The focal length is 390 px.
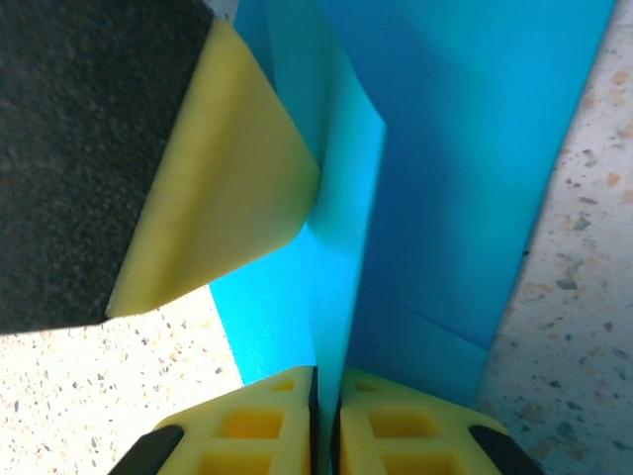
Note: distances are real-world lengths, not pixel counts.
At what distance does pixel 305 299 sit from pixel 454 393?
0.133 feet

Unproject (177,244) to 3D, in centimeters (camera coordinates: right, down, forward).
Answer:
(-1.6, 0.0, 4.4)

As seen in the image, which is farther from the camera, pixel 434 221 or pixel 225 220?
pixel 434 221

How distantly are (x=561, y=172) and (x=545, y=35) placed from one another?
2.7cm

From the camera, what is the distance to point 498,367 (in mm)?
79

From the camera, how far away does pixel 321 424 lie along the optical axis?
7.2 centimetres

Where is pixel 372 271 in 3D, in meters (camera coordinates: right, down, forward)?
(0.013, 0.007, 0.091)

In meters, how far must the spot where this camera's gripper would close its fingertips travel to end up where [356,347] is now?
0.01

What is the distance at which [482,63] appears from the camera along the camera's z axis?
79mm

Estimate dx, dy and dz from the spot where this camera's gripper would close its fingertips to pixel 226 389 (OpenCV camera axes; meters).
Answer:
(-0.029, 0.009, 0.021)

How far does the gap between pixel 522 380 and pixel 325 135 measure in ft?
0.23

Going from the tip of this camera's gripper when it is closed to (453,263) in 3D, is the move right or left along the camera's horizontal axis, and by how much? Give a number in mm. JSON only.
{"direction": "right", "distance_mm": 27}

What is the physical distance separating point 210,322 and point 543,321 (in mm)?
88

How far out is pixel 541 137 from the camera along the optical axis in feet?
0.24

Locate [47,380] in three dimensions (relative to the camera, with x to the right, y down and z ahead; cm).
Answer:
(-11.4, 5.9, 16.2)

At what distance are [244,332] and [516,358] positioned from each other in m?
0.07

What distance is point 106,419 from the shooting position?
14.2 cm

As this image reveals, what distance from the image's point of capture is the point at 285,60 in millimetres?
106

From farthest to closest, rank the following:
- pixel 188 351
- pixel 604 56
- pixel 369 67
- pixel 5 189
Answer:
pixel 188 351 → pixel 369 67 → pixel 604 56 → pixel 5 189

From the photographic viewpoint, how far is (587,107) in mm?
72

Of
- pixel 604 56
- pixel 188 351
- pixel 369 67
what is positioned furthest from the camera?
pixel 188 351

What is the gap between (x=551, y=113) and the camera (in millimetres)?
74

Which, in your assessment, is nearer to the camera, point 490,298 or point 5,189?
point 5,189

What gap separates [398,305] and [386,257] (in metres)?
0.01

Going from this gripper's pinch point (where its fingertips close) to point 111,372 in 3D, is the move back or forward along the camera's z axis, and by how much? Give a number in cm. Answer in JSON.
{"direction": "forward", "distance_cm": 4.8}

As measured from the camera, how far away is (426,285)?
85 millimetres

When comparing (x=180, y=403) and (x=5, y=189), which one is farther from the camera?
(x=180, y=403)
